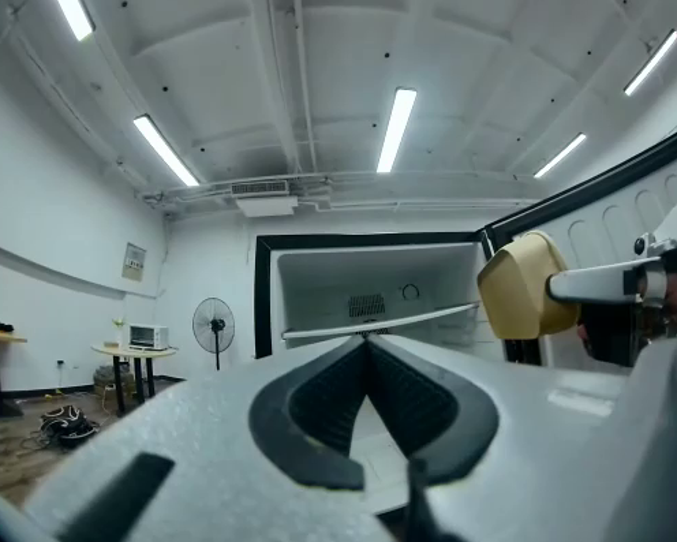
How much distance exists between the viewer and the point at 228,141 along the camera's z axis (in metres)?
2.368

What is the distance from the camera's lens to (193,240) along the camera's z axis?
339.3 centimetres

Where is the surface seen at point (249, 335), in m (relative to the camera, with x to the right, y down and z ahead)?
(-1.421, 1.044, 3.186)

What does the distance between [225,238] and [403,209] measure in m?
3.256

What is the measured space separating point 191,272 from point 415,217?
4208 millimetres

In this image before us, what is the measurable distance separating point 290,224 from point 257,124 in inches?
67.66

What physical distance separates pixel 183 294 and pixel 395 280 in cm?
394.8

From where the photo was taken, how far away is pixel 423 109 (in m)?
2.236

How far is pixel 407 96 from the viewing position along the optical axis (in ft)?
4.413

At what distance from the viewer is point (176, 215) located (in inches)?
136.03

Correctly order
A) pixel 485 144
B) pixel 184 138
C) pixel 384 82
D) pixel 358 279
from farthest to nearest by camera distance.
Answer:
pixel 485 144 → pixel 184 138 → pixel 384 82 → pixel 358 279

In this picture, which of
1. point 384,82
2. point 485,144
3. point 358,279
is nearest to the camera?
point 358,279

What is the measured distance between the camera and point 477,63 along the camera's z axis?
1414mm

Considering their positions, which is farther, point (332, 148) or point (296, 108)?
point (332, 148)

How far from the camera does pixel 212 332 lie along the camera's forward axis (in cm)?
274.2

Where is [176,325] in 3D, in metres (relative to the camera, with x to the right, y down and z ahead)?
(-2.774, 1.015, 3.116)

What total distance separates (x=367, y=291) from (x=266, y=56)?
228.3 centimetres

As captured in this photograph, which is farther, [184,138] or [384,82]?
[184,138]

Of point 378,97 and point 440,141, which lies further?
point 440,141

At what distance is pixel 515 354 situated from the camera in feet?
0.905

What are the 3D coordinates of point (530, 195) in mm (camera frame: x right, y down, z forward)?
(4561, -1639, 3504)

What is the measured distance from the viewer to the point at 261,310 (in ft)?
0.870

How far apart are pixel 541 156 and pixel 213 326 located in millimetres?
6764
